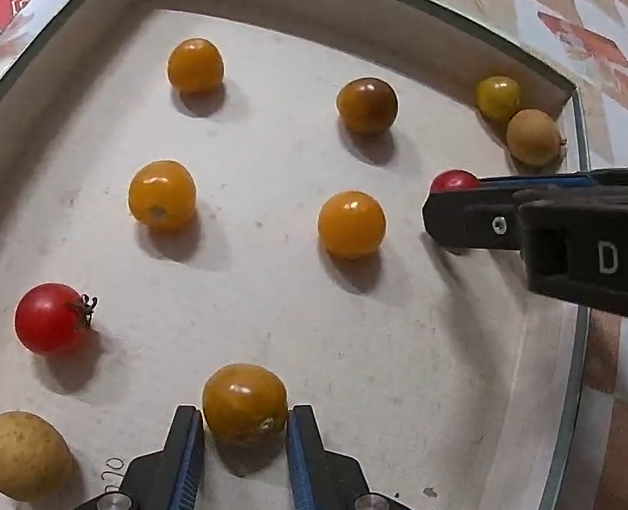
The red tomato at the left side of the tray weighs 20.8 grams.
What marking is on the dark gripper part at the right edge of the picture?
It has a pale letter D on it.

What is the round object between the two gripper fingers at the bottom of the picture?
A small brownish-yellow tomato

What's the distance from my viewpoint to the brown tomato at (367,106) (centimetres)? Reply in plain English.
Measured from the camera, the brown tomato at (367,106) is 15.6 cm away.

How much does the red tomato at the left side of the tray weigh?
20.8 grams

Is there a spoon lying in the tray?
No, there isn't.

